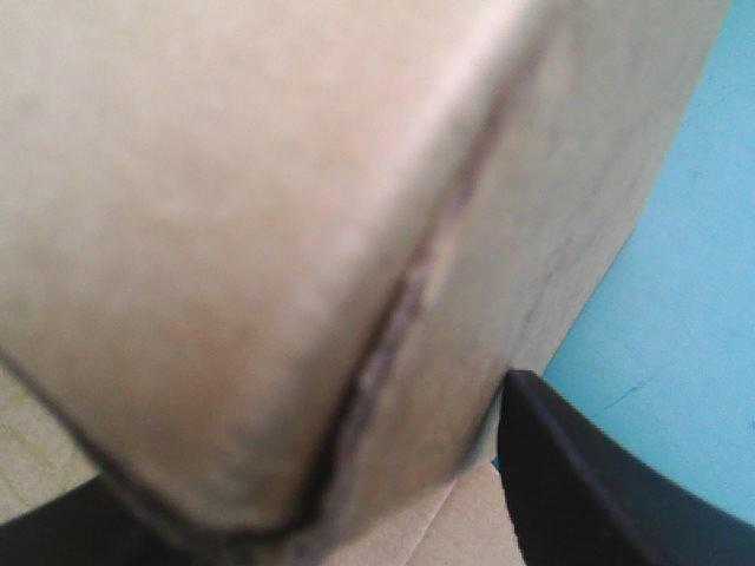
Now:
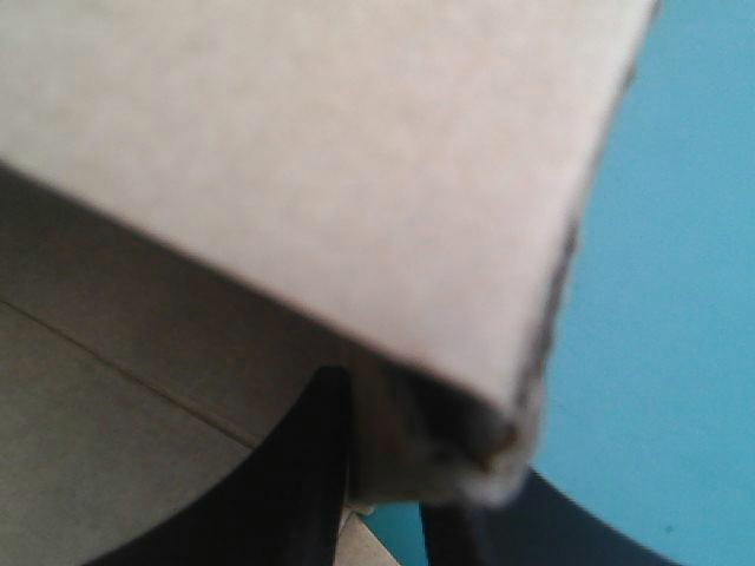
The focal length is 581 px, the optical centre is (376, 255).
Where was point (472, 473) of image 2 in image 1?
on the gripper
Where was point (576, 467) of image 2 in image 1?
[645, 355]
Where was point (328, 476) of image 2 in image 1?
on the gripper
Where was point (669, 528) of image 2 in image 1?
[737, 422]
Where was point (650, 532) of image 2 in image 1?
[715, 423]
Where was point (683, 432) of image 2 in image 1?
out of view
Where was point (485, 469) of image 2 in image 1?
on the gripper
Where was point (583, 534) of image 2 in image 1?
on the gripper
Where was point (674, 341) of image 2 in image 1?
out of view
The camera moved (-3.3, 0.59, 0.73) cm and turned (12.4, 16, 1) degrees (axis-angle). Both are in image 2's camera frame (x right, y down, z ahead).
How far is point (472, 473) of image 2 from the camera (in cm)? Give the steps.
In image 1: it moves with the camera, so can't triangulate
Depth ≈ 8.1 cm
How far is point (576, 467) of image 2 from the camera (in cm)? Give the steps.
In image 1: (645, 355)
Lens distortion: small
Without the rotation = (645, 355) rotated by (-12.4, -16, -1) degrees = (478, 474)
Disparity in x = 478 - 576 = -98 px
Pixels from centre = 478 - 376 = 102 px
Depth = (focal length * move right - pixels from centre * move ahead) / disparity = (581 * (-3.3) - 102 * 0.73) / (-98) = (-1917.3 - 74.46) / (-98) = -1991.76 / (-98) = 20.3 cm
